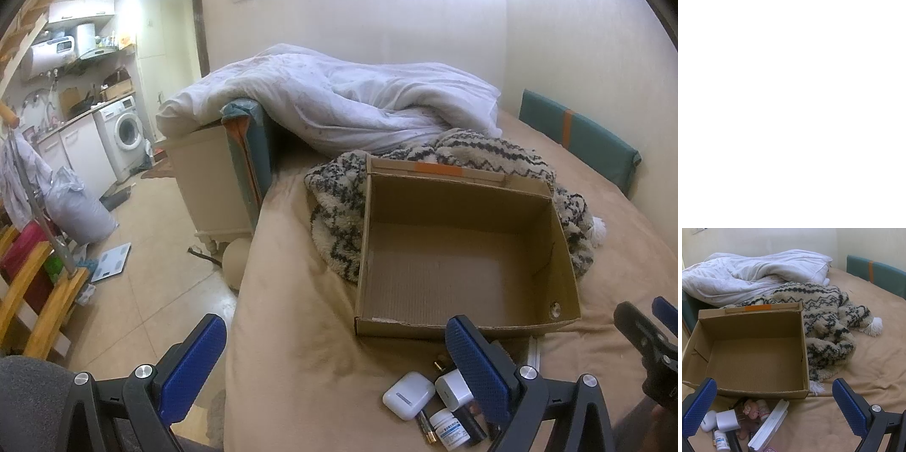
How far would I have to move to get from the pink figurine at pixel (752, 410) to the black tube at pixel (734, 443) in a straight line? Approximately 8.2 cm.
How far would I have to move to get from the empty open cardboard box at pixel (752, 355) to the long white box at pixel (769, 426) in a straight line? Approximately 20.7 cm.
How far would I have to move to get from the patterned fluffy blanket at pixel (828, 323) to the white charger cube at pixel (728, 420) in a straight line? Approximately 34.5 cm.
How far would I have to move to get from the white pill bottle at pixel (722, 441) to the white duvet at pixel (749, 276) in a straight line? Approximately 83.5 cm.
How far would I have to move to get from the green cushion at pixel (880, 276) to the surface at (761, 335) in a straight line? Approximately 117.7 cm.
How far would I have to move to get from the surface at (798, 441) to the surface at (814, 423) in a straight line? Approximately 5.0 cm.
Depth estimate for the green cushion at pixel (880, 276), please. Approximately 95.7 cm.
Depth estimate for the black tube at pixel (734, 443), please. Approximately 19.4 cm.
